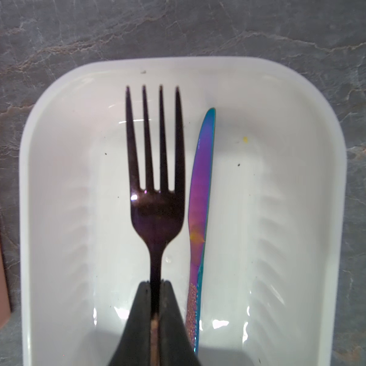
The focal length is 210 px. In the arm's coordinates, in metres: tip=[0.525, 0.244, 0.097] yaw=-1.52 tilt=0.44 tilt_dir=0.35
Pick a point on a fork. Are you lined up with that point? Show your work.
Fork: pixel (156, 215)
Where the gripper would land: (163, 236)
Gap right in the picture ≈ 0.004 m
Gap up in the picture ≈ 0.036 m
Picture right, in the arm's axes = (cos(yaw), sin(yaw)) = (cos(-1.52), sin(-1.52)) = (0.051, -0.999)
Picture up, in the arm's axes = (-sin(yaw), cos(yaw)) = (0.999, 0.051)
Move = gap right × picture right + gap up × picture up = 0.004 × (0.051, -0.999) + 0.036 × (0.999, 0.051) = (0.036, -0.002) m
Target = tip + move = (0.525, 0.244) + (0.036, -0.002) = (0.561, 0.242) m
Length of the move = √(0.036² + (-0.002)²) = 0.036 m
Lined up (within 0.02 m)? 0.036 ≥ 0.02, so no
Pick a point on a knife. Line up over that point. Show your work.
Knife: pixel (200, 206)
Where the gripper would land: (163, 236)
Gap right in the picture ≈ 0.029 m
Gap up in the picture ≈ 0.027 m
Picture right, in the arm's axes = (cos(yaw), sin(yaw)) = (cos(-1.52), sin(-1.52)) = (0.051, -0.999)
Picture up, in the arm's axes = (-sin(yaw), cos(yaw)) = (0.999, 0.051)
Move = gap right × picture right + gap up × picture up = 0.029 × (0.051, -0.999) + 0.027 × (0.999, 0.051) = (0.028, -0.028) m
Target = tip + move = (0.525, 0.244) + (0.028, -0.028) = (0.553, 0.216) m
Length of the move = √(0.028² + (-0.028)²) = 0.040 m
Already lined up (within 0.02 m)? 0.040 ≥ 0.02, so no
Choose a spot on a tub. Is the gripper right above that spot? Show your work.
Tub: pixel (52, 104)
Where the gripper would land: (163, 236)
Gap right in the picture ≈ -0.055 m
Gap up in the picture ≈ 0.086 m
Picture right, in the arm's axes = (cos(yaw), sin(yaw)) = (cos(-1.52), sin(-1.52)) = (0.051, -0.999)
Picture up, in the arm's axes = (-sin(yaw), cos(yaw)) = (0.999, 0.051)
Move = gap right × picture right + gap up × picture up = -0.055 × (0.051, -0.999) + 0.086 × (0.999, 0.051) = (0.083, 0.059) m
Target = tip + move = (0.525, 0.244) + (0.083, 0.059) = (0.608, 0.303) m
Length of the move = √(0.083² + 0.059²) = 0.102 m
Lined up (within 0.02 m)? 0.102 ≥ 0.02, so no
